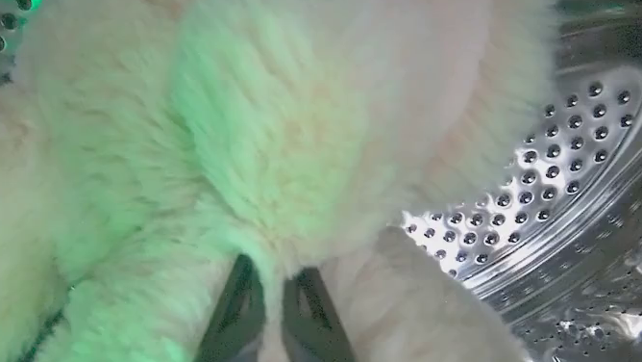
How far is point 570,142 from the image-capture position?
1.031 feet

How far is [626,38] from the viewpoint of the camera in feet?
0.95

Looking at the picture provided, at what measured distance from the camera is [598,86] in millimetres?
301

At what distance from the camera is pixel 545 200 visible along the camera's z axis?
0.33 metres

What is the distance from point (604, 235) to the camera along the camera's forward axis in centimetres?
32.4

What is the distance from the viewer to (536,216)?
32.7 cm
